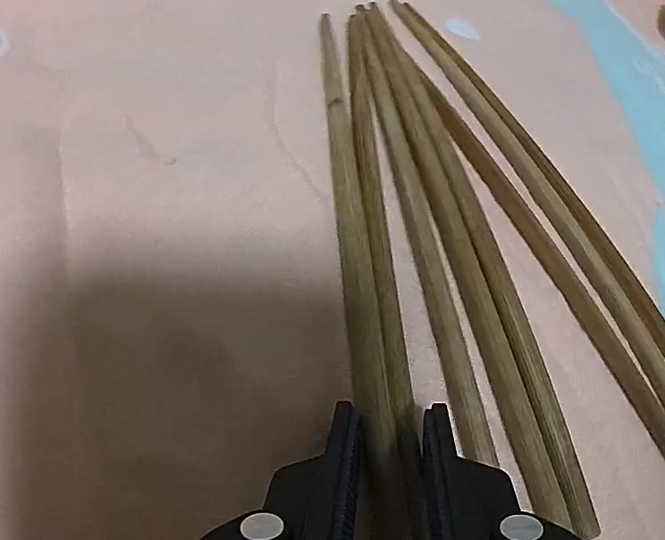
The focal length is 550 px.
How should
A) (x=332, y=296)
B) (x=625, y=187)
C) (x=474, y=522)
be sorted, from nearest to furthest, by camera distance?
(x=474, y=522), (x=332, y=296), (x=625, y=187)

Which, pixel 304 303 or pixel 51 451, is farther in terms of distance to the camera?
pixel 304 303

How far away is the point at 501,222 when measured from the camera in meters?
0.183

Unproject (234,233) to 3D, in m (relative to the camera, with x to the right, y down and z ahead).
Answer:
(-0.027, -0.010, 0.148)

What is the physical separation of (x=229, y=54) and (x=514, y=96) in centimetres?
13.3

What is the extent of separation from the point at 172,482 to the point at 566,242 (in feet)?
0.508

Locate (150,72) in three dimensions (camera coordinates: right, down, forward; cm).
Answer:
(-6.5, -6.9, 17.7)

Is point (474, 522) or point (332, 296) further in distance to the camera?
point (332, 296)

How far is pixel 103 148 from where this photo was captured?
0.153 m

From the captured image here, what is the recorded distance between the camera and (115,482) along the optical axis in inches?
4.04

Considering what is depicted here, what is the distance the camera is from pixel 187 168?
0.516 ft

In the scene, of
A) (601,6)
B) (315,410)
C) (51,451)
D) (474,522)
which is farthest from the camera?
(601,6)

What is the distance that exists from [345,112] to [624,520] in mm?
162

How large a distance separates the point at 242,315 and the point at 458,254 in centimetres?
7.0

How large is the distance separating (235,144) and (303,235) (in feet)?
0.130

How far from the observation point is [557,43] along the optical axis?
306mm

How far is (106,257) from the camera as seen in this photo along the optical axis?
0.435ft

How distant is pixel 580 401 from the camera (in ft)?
0.484

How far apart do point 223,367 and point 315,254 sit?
0.143 ft

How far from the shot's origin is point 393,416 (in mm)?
129

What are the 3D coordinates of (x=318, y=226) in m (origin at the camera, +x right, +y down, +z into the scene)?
(-0.004, -0.013, 0.159)

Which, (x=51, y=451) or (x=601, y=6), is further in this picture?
(x=601, y=6)

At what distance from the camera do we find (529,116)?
235 millimetres
